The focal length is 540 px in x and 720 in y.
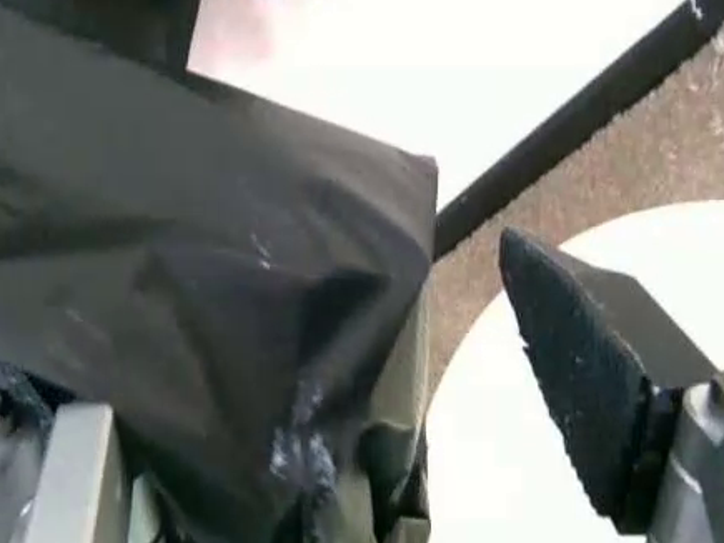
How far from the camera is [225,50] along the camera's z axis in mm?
419

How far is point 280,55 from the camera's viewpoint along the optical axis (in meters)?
0.43

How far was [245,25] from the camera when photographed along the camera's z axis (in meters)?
0.41

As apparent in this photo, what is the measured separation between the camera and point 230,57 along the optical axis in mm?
424
